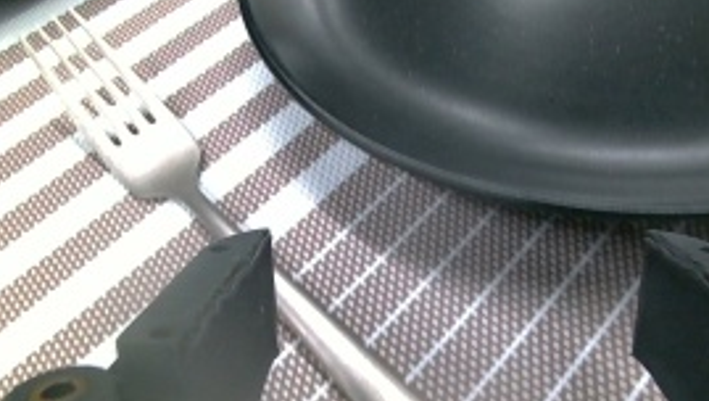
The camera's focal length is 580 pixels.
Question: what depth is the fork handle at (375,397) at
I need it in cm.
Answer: 12.1 centimeters, roughly.

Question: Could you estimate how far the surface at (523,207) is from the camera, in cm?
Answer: 11.4 centimeters.

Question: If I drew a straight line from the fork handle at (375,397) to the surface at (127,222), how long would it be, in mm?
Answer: About 85 millimeters, straight-line.

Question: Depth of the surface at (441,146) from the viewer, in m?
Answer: Roughly 0.136 meters.

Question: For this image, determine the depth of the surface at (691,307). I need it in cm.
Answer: Close to 7.6 centimeters.

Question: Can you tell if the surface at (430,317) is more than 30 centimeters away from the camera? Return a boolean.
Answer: false

